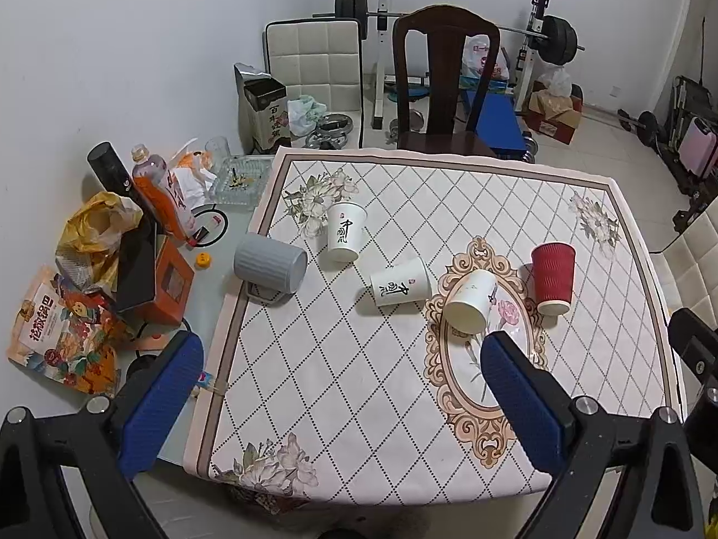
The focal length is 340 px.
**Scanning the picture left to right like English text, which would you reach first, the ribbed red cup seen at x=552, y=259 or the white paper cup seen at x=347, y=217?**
the white paper cup

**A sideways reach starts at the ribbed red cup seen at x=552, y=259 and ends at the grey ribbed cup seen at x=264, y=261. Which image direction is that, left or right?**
left

